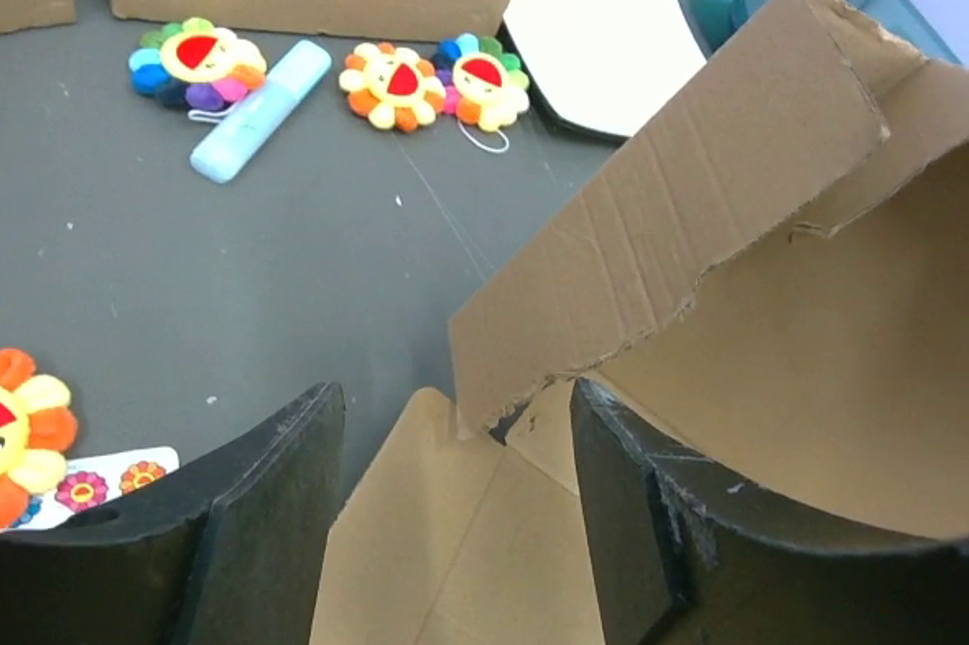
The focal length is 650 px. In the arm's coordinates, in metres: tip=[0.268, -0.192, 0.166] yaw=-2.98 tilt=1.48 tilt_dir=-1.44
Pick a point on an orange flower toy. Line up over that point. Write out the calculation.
Orange flower toy: pixel (394, 88)
Going straight down, the gripper lands at: (317, 549)
Offset right in the picture ≈ 0.005 m
Offset up in the picture ≈ 0.269 m
Picture right, in the arm's axes = (cos(yaw), sin(yaw)) = (cos(-2.98), sin(-2.98)) = (-0.987, -0.161)
Picture up, in the arm's axes = (-sin(yaw), cos(yaw)) = (0.161, -0.987)
Move = offset right × picture right + offset up × picture up = 0.005 × (-0.987, -0.161) + 0.269 × (0.161, -0.987) = (0.038, -0.266) m
Goal = tip + move = (0.268, -0.192) + (0.038, -0.266) = (0.306, -0.458) m
Length of the move = √(0.038² + (-0.266)²) = 0.269 m
Lined up to begin with (within 0.02 m)? 0.269 ≥ 0.02, so no
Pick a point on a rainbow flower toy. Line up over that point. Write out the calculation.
Rainbow flower toy: pixel (191, 64)
Going straight down, the gripper lands at: (317, 549)
Offset right in the picture ≈ -0.106 m
Offset up in the picture ≈ 0.235 m
Picture right, in the arm's axes = (cos(yaw), sin(yaw)) = (cos(-2.98), sin(-2.98)) = (-0.987, -0.161)
Picture up, in the arm's axes = (-sin(yaw), cos(yaw)) = (0.161, -0.987)
Move = offset right × picture right + offset up × picture up = -0.106 × (-0.987, -0.161) + 0.235 × (0.161, -0.987) = (0.142, -0.215) m
Goal = tip + move = (0.268, -0.192) + (0.142, -0.215) = (0.410, -0.407) m
Length of the move = √(0.142² + (-0.215)²) = 0.258 m
Lined up to begin with (within 0.02 m)? 0.258 ≥ 0.02, so no
